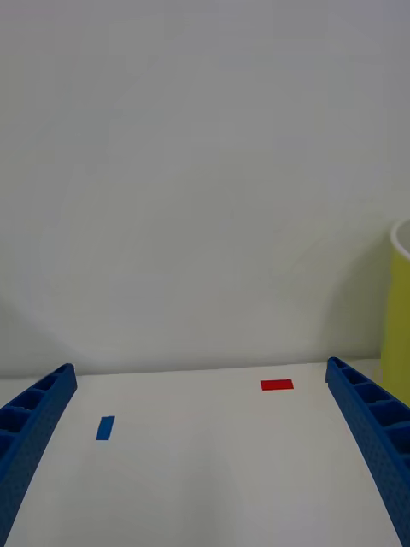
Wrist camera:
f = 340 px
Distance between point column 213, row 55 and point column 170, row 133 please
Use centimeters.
It comes to 8.7 cm.
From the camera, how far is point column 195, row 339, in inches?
20.1 in from the camera.
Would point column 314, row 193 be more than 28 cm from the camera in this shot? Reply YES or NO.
YES
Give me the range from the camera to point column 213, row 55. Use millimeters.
Approximately 330 mm.
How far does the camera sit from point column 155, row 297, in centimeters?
I'd say 47.3 cm.
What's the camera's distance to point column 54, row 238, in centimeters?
Somewhere near 43.2 cm.
